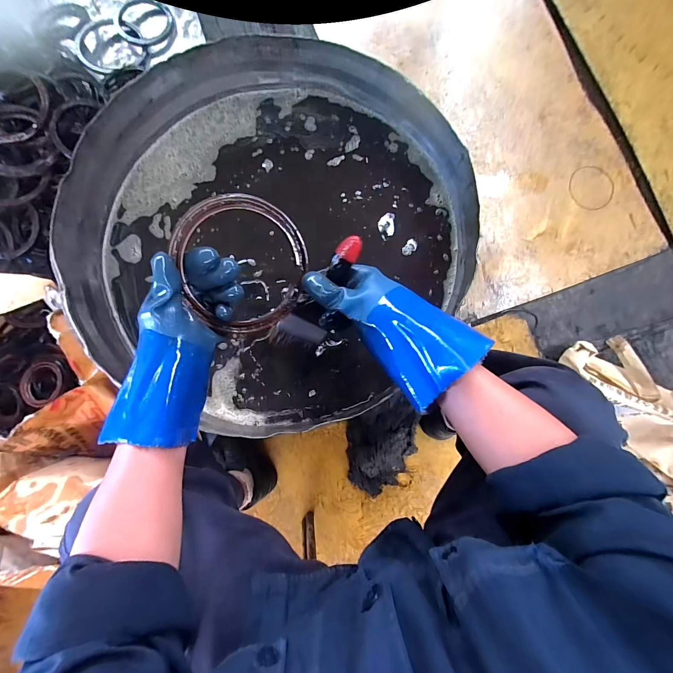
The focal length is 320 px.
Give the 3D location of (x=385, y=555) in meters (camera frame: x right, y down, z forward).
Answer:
(0.063, 0.282, 0.411)

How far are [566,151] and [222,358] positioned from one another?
0.95 metres

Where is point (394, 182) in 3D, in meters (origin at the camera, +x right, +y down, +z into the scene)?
(0.093, -0.246, 0.511)

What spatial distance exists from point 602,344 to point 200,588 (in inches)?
34.72

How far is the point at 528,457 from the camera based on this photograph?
10.66 inches

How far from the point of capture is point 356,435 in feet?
2.39

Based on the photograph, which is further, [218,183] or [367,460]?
[367,460]

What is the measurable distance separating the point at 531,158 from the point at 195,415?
38.17 inches

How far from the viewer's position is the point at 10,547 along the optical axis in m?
0.53

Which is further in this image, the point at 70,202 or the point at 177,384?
the point at 70,202

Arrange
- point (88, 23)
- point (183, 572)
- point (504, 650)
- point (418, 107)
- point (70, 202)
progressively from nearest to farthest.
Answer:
point (504, 650)
point (183, 572)
point (70, 202)
point (418, 107)
point (88, 23)

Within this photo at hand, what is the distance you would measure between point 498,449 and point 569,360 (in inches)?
20.84

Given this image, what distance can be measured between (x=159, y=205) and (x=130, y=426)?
364 millimetres

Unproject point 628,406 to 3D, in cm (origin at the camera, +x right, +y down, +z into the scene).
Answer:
(56.1, 13.4, 61.4)

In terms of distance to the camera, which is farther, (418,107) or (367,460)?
(367,460)

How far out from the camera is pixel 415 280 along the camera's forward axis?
1.622ft

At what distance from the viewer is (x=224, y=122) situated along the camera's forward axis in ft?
1.69

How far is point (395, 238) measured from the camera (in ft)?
1.64

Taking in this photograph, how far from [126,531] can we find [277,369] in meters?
0.25

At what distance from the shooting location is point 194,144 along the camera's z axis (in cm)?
51.0

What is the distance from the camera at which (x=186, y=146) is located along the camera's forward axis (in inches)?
20.08

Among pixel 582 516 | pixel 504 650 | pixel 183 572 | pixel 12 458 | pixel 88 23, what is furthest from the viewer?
pixel 88 23

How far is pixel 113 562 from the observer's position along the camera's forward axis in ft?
0.82
